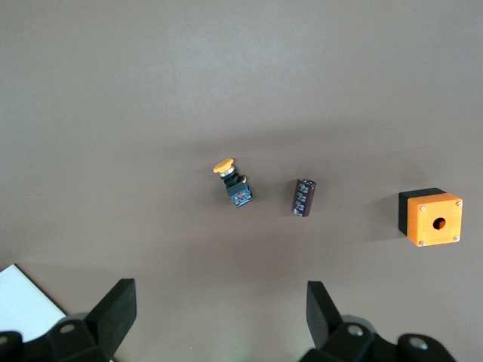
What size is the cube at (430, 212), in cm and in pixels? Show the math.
Real span ≈ 9.9 cm
Edge pixels: (430, 188), (430, 245)
Span in the image = 245 - 188 = 57 px
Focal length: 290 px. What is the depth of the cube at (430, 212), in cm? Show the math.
Distance from the camera = focal length * real span / span in the image = 290 * 9.9 / 57 = 50.4 cm
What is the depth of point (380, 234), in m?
0.55
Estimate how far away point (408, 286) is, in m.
0.58
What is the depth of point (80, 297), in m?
0.59
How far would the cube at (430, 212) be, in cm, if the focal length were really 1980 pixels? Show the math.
Distance from the camera = focal length * real span / span in the image = 1980 * 9.9 / 57 = 343.9 cm
